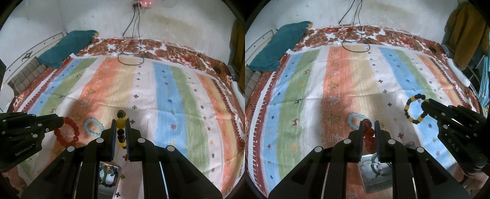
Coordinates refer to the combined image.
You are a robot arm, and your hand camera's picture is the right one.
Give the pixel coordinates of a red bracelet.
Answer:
(369, 134)

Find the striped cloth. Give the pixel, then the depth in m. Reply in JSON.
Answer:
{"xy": [352, 85], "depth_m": 0.345}

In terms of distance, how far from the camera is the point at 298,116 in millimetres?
238

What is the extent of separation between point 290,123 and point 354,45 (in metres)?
0.56

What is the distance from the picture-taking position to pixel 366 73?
15.54 inches

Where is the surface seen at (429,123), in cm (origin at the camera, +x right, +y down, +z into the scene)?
(23.1, 8.6, 30.2)

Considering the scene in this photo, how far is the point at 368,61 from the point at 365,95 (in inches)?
8.72

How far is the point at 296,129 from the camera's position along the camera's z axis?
0.705 feet

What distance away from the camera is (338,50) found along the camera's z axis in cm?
46.8

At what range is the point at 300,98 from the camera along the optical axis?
273 mm

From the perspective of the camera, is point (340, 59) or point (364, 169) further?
point (340, 59)

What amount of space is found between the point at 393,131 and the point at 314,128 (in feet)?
0.78

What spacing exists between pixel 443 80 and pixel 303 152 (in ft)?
2.80

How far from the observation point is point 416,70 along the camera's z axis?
49.4 centimetres

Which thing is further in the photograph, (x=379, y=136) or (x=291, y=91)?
(x=291, y=91)

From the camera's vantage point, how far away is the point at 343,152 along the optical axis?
6.1 centimetres

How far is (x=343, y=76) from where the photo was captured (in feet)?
1.19

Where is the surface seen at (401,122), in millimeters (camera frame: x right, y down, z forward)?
(107, 71, 292)

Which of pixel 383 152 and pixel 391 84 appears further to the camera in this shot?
pixel 391 84
